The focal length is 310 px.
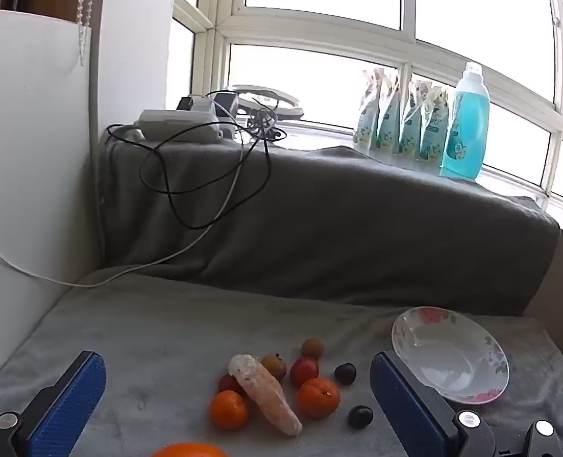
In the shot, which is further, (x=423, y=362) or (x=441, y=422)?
(x=423, y=362)

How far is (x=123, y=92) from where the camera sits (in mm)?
460

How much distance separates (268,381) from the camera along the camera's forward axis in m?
0.256

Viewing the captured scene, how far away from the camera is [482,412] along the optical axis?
0.878 ft

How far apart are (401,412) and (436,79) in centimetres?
129.5

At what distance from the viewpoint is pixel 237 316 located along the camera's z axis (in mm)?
389

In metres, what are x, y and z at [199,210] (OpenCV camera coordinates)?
(-0.116, -0.026, 0.441)

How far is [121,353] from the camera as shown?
295 millimetres

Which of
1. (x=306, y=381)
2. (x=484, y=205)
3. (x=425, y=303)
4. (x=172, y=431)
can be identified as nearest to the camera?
(x=172, y=431)

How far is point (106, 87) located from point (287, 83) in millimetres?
840

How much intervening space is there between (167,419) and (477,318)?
0.499 metres

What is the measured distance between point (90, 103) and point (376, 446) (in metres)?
0.567

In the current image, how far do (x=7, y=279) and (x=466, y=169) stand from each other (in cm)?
94.1

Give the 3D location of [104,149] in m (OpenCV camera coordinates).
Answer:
(-0.260, -0.126, 0.408)

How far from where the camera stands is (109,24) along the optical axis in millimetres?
363

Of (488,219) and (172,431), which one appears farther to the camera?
(488,219)

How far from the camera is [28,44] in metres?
0.221

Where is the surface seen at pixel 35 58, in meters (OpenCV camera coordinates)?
(-0.273, -0.213, 0.243)

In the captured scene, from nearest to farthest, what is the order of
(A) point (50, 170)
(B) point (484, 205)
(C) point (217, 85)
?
(A) point (50, 170)
(B) point (484, 205)
(C) point (217, 85)

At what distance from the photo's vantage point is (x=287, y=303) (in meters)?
0.432

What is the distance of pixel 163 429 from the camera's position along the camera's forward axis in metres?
0.222

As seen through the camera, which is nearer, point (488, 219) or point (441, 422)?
point (441, 422)

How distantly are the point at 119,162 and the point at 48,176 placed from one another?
0.113 metres
